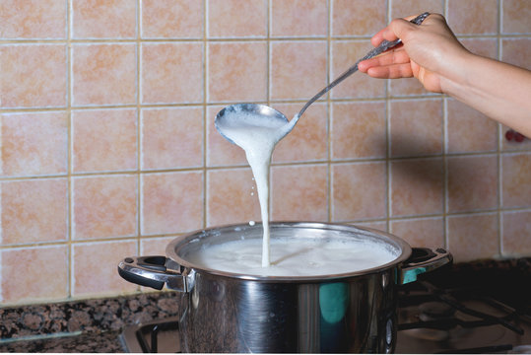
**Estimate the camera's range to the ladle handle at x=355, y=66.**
112.4 centimeters, roughly.

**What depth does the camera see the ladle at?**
The depth is 119.1 centimeters.

